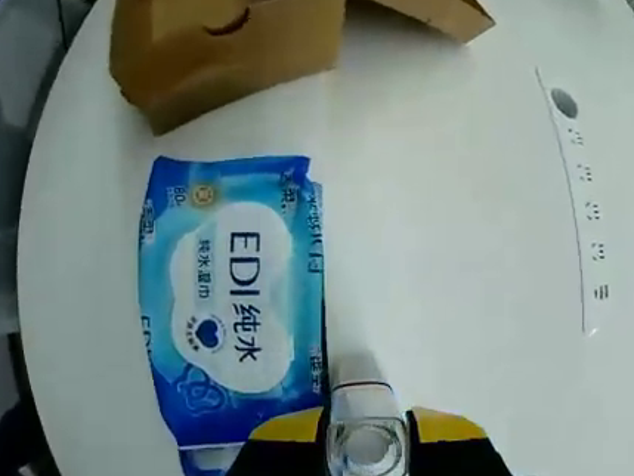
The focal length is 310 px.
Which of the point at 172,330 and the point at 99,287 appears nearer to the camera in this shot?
the point at 172,330

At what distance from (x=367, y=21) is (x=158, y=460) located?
1.420ft

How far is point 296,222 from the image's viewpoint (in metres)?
0.18

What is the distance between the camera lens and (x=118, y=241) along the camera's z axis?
213 millimetres

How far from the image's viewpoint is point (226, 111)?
0.753 ft

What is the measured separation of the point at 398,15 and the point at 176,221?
27.8cm

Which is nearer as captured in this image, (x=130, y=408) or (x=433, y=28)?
(x=130, y=408)

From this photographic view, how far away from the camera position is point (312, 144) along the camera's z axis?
225 mm

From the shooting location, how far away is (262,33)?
0.17 meters

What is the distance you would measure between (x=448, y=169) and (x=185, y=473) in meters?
0.30

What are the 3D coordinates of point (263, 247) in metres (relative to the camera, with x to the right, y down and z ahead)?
(-0.030, 0.005, 0.175)

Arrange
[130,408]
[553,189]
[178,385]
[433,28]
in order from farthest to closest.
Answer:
[433,28], [553,189], [130,408], [178,385]

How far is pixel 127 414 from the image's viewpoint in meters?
0.19

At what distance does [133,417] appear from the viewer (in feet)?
0.63

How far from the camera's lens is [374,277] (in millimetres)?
211

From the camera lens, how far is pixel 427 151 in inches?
8.89

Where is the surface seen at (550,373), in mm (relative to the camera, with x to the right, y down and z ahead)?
(202, 116, 197)

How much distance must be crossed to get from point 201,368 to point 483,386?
20.5 cm

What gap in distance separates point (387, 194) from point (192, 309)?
0.497 ft

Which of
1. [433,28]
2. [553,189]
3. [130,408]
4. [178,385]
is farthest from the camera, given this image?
[433,28]

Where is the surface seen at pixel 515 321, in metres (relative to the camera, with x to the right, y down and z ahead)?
(0.157, 0.064, 0.205)

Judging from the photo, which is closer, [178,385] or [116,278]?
[178,385]

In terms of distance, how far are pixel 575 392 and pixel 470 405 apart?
0.13 meters
